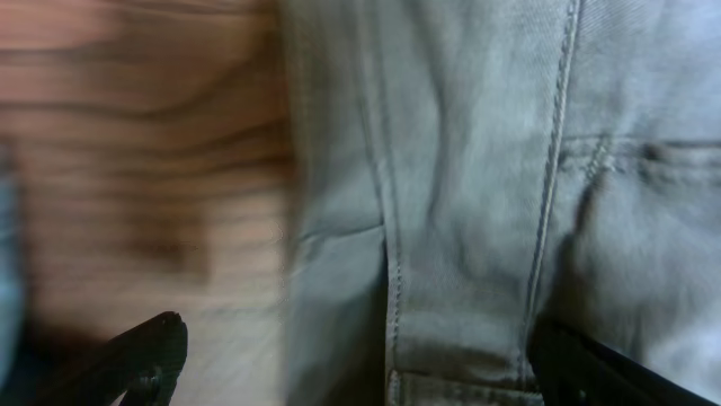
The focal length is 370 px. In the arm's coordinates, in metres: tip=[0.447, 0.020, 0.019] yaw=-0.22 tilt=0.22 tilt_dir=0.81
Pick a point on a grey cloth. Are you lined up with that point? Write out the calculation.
Grey cloth: pixel (507, 120)
Spot straight below the gripper: (351, 289)
Error right in the image ≈ 0.045 m
Error up in the image ≈ 0.053 m
Image right, in the arm's axes = (cos(yaw), sin(yaw)) = (cos(-0.22), sin(-0.22)) = (0.976, -0.218)
Image up, in the arm's axes = (-sin(yaw), cos(yaw)) = (0.218, 0.976)
Move = error right × image right + error up × image up = 0.045 × (0.976, -0.218) + 0.053 × (0.218, 0.976) = (0.055, 0.042) m
Target = tip + move = (0.447, 0.020) + (0.055, 0.042) = (0.502, 0.062) m
Distance to move = √(0.055² + 0.042²) = 0.069 m
Lined up (within 0.02 m)? 0.069 ≥ 0.02, so no
